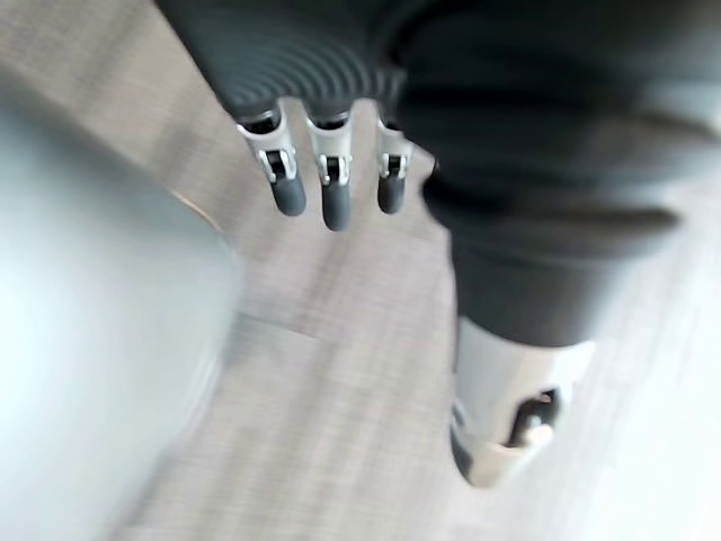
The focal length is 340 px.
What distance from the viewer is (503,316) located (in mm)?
63

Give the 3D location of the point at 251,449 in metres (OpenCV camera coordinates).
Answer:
(-0.193, 0.274, 0.557)

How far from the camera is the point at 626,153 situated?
4.7 centimetres

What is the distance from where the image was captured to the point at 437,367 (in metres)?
0.713

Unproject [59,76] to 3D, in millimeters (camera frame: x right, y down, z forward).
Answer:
(-390, -254, 425)

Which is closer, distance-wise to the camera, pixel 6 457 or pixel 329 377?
pixel 6 457

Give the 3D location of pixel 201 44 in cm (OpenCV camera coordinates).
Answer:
(-3.1, -4.3, 6.3)

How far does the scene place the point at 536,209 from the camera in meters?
0.053

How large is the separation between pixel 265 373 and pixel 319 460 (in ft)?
0.640

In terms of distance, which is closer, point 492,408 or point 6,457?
point 492,408

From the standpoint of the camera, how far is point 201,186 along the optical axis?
498 mm

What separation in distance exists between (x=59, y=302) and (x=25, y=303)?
0.040ft

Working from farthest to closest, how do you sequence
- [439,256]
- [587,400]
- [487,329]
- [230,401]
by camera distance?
[587,400] > [439,256] > [230,401] > [487,329]

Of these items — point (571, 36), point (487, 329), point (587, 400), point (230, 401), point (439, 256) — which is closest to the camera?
point (571, 36)

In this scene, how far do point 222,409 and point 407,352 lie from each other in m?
0.340

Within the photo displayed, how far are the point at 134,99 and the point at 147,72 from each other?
0.135 ft

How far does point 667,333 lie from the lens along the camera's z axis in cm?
102.7

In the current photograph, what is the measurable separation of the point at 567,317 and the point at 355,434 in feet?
2.124

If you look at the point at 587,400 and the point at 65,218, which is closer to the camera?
the point at 65,218

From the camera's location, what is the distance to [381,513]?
679mm

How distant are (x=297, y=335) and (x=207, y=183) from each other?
27.1 cm

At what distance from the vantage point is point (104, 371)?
172 millimetres

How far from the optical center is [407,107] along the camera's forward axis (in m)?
0.058
